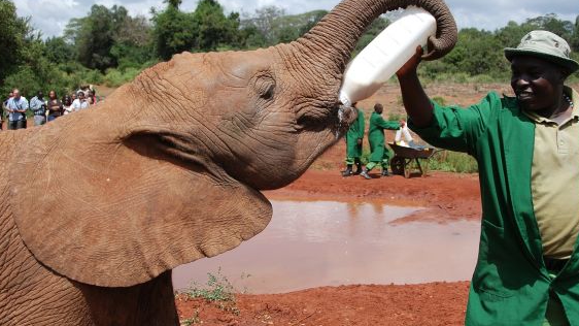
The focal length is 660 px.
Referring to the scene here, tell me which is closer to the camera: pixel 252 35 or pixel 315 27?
pixel 315 27

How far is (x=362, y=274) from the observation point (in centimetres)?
791

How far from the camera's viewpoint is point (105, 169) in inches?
99.2

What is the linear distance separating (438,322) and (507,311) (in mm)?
2926

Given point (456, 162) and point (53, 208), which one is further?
point (456, 162)

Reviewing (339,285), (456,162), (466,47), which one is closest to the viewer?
(339,285)

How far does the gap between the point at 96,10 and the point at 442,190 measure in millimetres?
58480

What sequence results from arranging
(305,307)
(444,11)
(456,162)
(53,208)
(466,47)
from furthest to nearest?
(466,47) > (456,162) > (305,307) > (444,11) > (53,208)

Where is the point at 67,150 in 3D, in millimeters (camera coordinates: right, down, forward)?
(-854, -50, 2574)

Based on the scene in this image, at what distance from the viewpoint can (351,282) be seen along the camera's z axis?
762 cm

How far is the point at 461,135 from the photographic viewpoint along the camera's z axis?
3.00 metres

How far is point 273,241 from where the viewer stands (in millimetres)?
9513

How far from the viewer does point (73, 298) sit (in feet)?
8.10

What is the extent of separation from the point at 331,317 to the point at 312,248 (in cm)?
342

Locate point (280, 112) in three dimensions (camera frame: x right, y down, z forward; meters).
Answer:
(-0.03, -0.20, 2.67)

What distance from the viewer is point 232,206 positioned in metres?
2.60

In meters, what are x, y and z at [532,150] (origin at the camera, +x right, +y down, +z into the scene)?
(1.05, -0.06, 2.81)

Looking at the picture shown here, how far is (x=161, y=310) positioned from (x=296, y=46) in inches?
52.3

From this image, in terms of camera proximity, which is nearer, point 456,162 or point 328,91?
point 328,91

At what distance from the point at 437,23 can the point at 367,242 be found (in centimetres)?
675

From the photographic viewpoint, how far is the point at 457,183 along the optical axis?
1359 cm

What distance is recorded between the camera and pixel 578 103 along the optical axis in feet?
9.59

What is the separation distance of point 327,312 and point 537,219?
11.1 feet
